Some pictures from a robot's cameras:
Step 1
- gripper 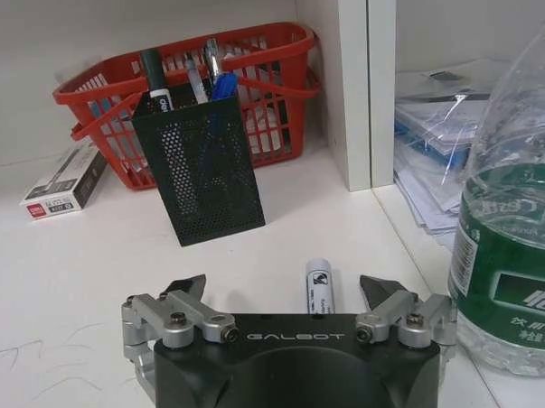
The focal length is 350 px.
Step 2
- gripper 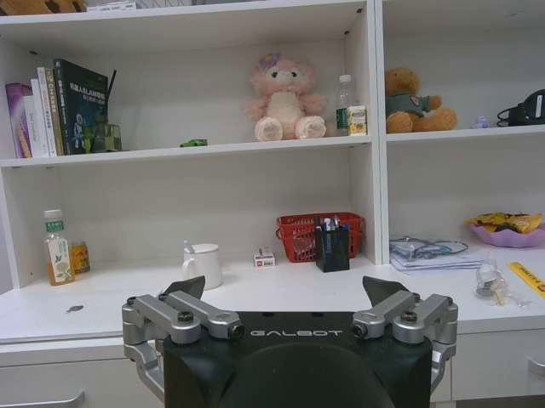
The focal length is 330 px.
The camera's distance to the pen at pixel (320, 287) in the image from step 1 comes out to 207 millimetres.
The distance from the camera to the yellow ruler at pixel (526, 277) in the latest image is 723 millimetres.
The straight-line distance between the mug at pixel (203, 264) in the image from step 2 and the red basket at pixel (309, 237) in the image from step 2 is 313 millimetres.
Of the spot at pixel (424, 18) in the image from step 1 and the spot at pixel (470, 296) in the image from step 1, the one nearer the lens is the spot at pixel (470, 296) in the image from step 1.
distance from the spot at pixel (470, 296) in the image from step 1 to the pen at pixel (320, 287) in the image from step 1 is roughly 78 millimetres
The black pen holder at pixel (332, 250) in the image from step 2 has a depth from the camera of 859 millimetres.
